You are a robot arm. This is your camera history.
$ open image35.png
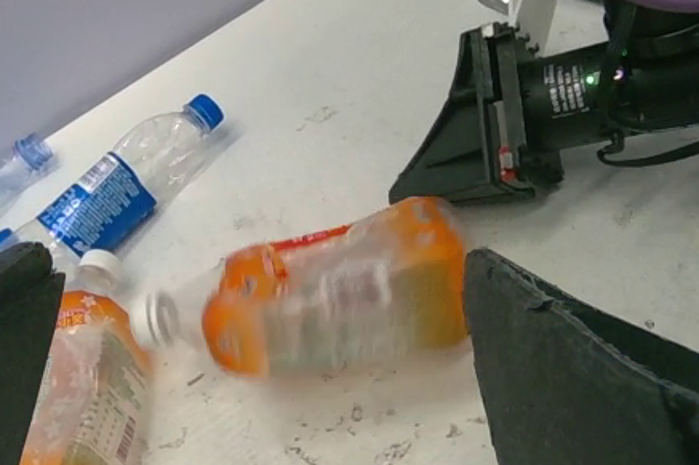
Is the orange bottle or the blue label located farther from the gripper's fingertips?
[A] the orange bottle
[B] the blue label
[B]
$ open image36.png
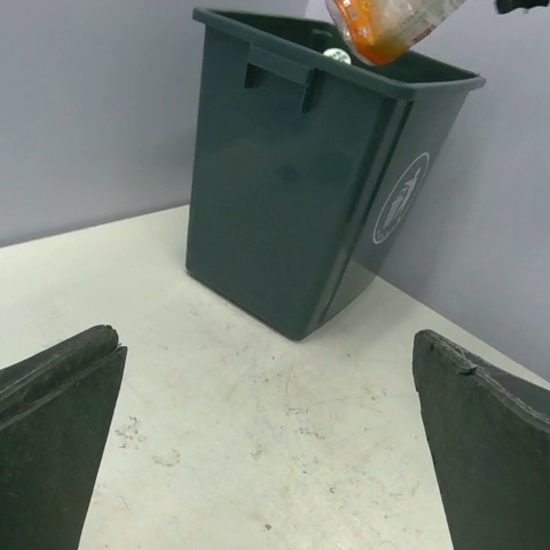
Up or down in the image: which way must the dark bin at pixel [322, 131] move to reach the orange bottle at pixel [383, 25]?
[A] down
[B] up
[B]
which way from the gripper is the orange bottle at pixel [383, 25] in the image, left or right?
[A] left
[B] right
[B]
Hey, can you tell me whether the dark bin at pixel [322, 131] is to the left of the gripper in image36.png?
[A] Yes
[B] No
[B]
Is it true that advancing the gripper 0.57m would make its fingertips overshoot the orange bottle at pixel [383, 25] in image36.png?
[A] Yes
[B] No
[A]
